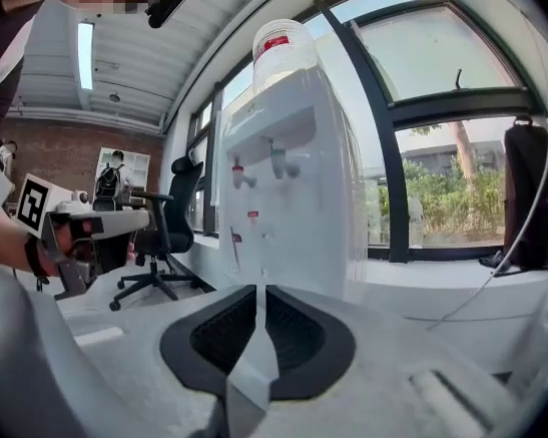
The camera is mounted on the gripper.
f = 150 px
### Do you have the dispenser in sight? Answer in JSON.
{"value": true}

